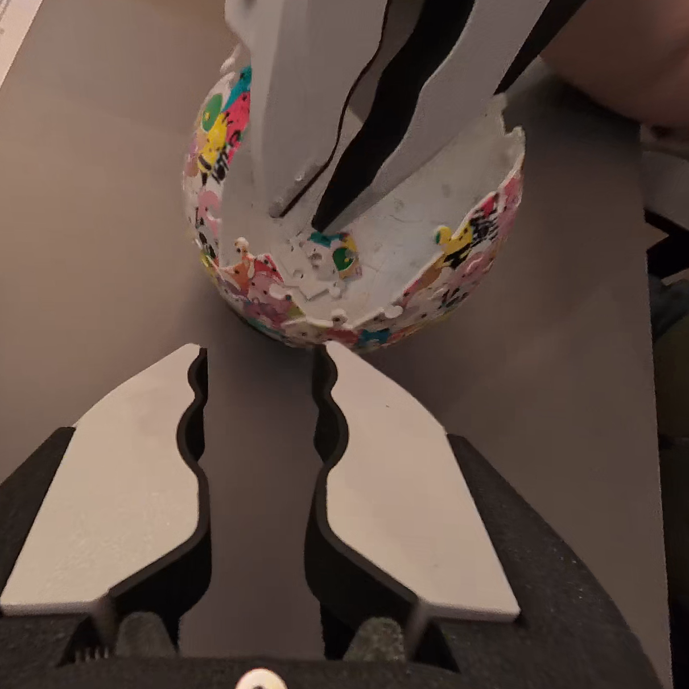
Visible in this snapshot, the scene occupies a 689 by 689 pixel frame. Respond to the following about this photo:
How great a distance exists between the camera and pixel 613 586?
289 millimetres

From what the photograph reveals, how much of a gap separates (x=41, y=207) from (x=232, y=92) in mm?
130

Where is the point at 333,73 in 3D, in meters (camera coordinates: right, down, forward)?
(-0.004, -0.058, 0.106)

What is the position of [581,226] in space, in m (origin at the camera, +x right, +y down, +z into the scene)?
(0.155, -0.077, 0.352)

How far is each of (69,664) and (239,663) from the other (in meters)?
0.022

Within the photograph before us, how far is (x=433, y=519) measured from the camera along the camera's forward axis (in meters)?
0.077

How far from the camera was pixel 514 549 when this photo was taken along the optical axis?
0.074 meters

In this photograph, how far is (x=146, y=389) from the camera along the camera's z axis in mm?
98

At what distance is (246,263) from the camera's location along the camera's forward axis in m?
0.152

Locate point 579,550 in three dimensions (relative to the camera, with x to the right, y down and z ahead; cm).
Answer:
(13.2, 12.2, 28.6)

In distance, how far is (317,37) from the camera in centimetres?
10.1

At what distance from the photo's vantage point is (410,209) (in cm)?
17.4

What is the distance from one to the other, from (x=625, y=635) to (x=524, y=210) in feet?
1.009

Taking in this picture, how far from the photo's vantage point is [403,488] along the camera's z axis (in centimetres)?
8.2

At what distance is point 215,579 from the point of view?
0.199 metres
